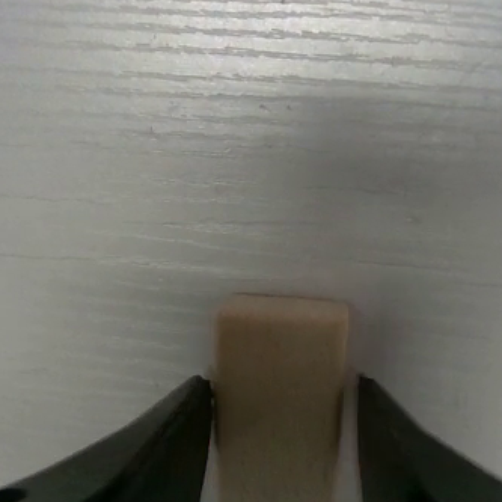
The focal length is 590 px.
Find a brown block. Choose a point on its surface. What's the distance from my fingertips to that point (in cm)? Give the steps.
Where the fingertips would meet: pixel (282, 391), depth ~ 14.9 cm
Brown block: pixel (282, 345), depth ~ 13.3 cm
Ahead = object depth - fingertip depth = 13.3 - 14.9 = -1.6 cm
Right of the fingertips ~ 0.1 cm
Down from the fingertips ~ -1.2 cm
Straight-line distance = sqrt(ahead**2 + right**2 + down**2) = sqrt((-1.6)**2 + 0.1**2 + (-1.2)**2) = 2.0 cm
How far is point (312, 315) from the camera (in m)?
0.132
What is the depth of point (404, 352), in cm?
14.8
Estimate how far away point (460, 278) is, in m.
0.142
